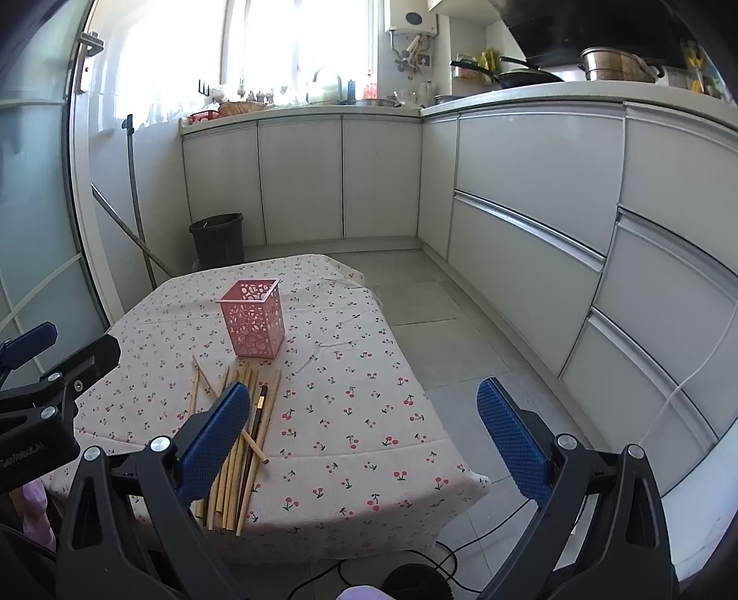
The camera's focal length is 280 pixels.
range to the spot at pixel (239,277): 66.0 centimetres
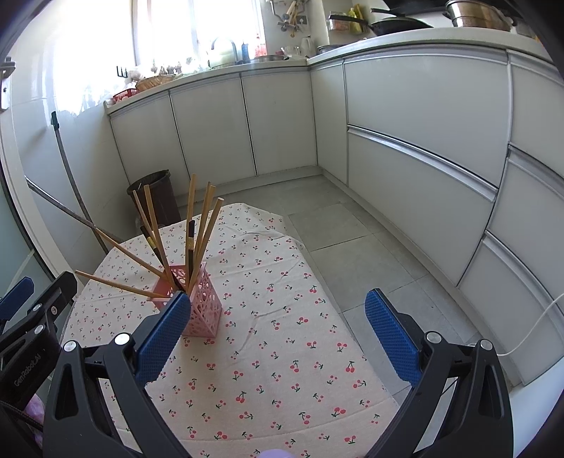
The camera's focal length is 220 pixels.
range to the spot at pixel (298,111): 115.1 centimetres
